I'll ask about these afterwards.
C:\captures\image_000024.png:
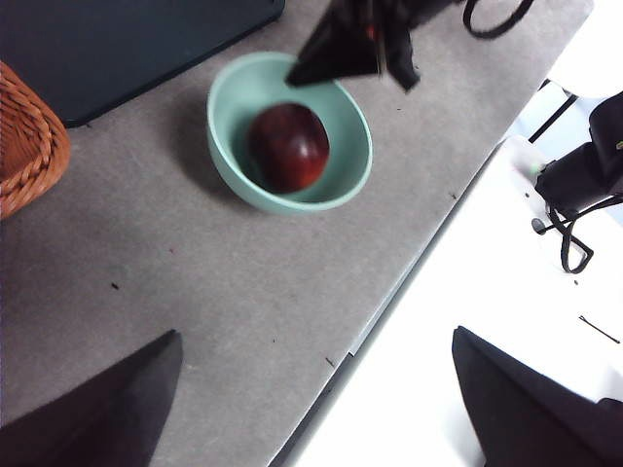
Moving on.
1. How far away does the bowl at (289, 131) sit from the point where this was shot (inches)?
12.5
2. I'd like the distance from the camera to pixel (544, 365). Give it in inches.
16.3
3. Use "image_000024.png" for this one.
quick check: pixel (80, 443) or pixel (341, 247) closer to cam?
pixel (80, 443)
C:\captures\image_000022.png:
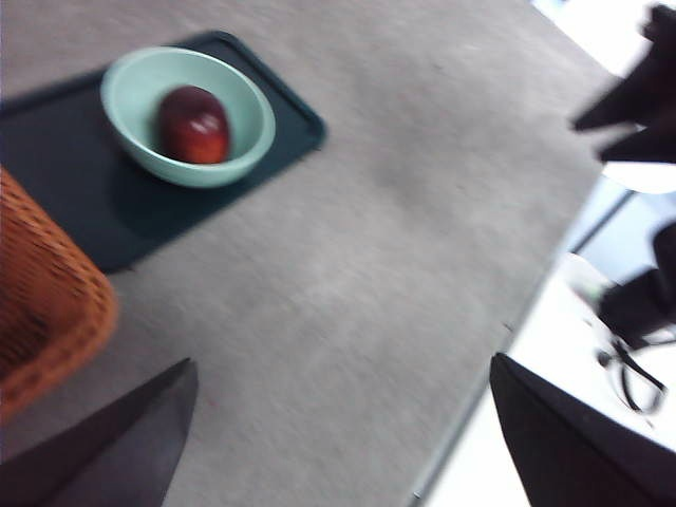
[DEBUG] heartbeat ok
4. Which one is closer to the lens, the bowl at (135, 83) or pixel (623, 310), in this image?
bowl at (135, 83)
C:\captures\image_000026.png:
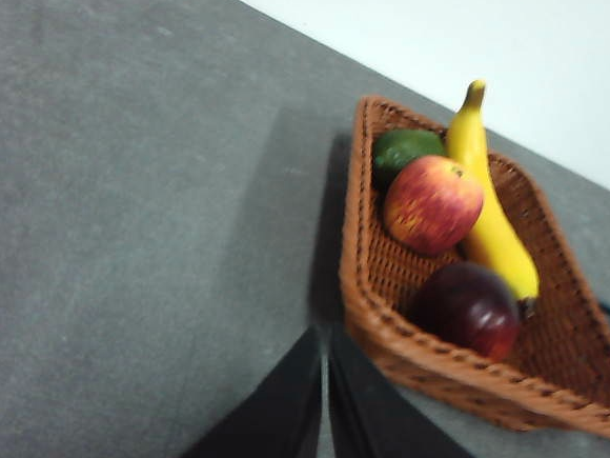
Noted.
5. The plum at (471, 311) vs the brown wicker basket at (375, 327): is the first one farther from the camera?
yes
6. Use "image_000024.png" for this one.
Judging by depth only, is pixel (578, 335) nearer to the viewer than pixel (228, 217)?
no
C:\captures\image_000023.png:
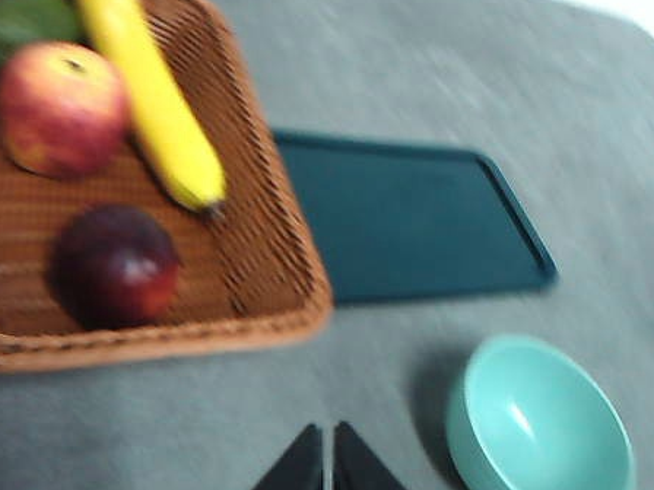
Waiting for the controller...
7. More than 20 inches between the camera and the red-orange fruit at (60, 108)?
no
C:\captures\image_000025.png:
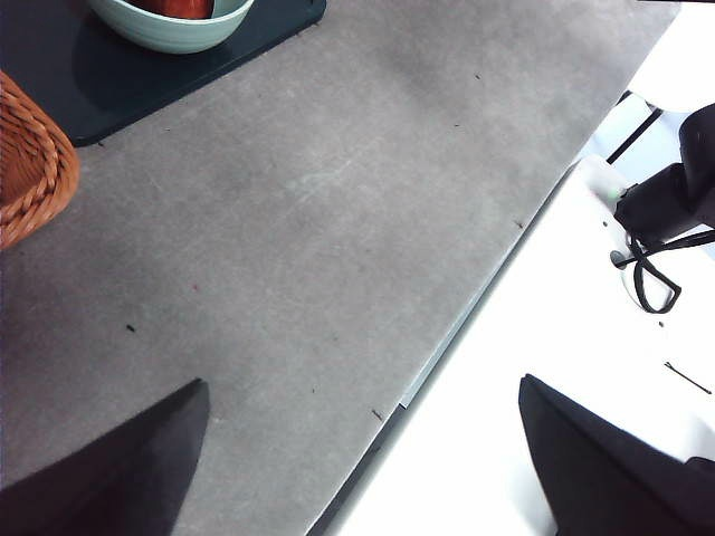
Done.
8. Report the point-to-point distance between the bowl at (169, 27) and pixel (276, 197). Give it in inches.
4.8
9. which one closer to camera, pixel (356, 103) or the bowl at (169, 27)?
bowl at (169, 27)
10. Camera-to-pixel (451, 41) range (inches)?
19.9
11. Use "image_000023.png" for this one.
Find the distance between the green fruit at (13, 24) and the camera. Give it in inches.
15.4
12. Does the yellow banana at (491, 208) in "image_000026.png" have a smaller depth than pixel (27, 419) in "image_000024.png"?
no
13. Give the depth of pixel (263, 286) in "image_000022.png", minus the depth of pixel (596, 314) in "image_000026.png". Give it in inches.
2.4
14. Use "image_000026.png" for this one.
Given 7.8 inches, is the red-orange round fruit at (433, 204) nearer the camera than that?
no
